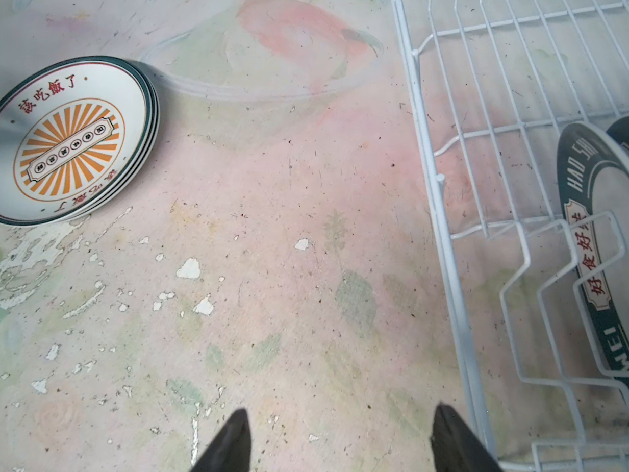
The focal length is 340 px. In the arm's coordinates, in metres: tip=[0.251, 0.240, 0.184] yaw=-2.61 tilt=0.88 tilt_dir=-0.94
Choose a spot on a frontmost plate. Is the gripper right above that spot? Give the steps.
Frontmost plate: at (69, 125)
Going straight down, the gripper lands at: (362, 401)
Error right in the image ≈ -0.286 m
Error up in the image ≈ 0.236 m
Image right, in the arm's axes = (cos(yaw), sin(yaw)) = (cos(-2.61), sin(-2.61)) = (-0.862, -0.507)
Image up, in the arm's axes = (-sin(yaw), cos(yaw)) = (0.507, -0.862)
Move = error right × image right + error up × image up = -0.286 × (-0.862, -0.507) + 0.236 × (0.507, -0.862) = (0.366, -0.058) m
New position = tip + move = (0.251, 0.240) + (0.366, -0.058) = (0.617, 0.182) m
Length of the move = √(0.366² + (-0.058)²) = 0.371 m
Lined up (within 0.02 m)? 0.371 ≥ 0.02, so no
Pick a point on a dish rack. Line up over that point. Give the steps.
Dish rack: at (555, 8)
Going straight down, the gripper lands at: (362, 401)
Error right in the image ≈ 0.212 m
Error up in the image ≈ 0.347 m
Image right, in the arm's axes = (cos(yaw), sin(yaw)) = (cos(-2.61), sin(-2.61)) = (-0.862, -0.507)
Image up, in the arm's axes = (-sin(yaw), cos(yaw)) = (0.507, -0.862)
Move = error right × image right + error up × image up = 0.212 × (-0.862, -0.507) + 0.347 × (0.507, -0.862) = (-0.007, -0.407) m
New position = tip + move = (0.251, 0.240) + (-0.007, -0.407) = (0.244, -0.167) m
Length of the move = √((-0.007)² + (-0.407)²) = 0.407 m
Lined up already (within 0.02 m)? 0.407 ≥ 0.02, so no
